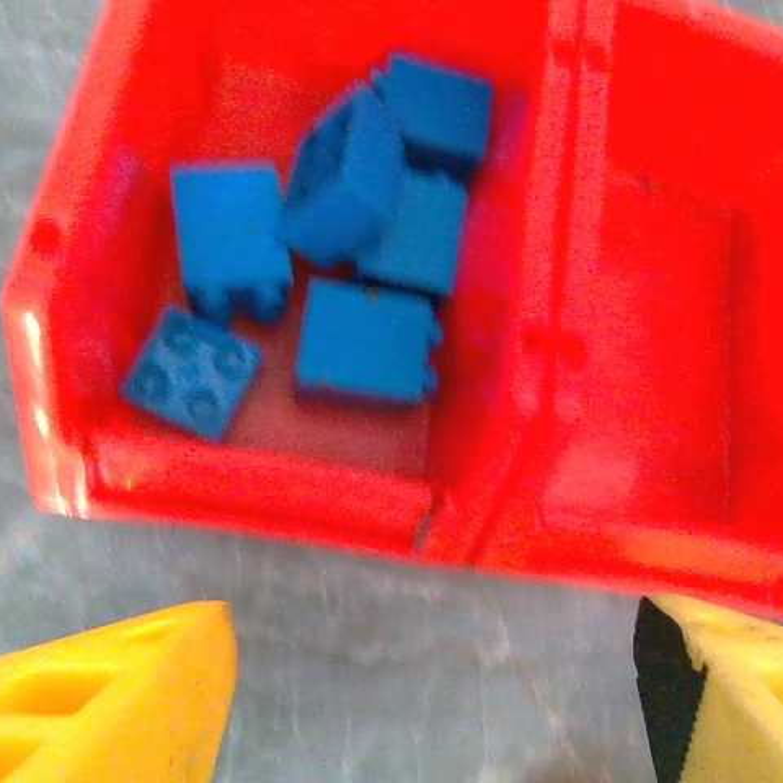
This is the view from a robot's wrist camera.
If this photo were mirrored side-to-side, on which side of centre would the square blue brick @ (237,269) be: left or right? right
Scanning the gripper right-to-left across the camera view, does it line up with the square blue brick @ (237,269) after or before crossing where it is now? after
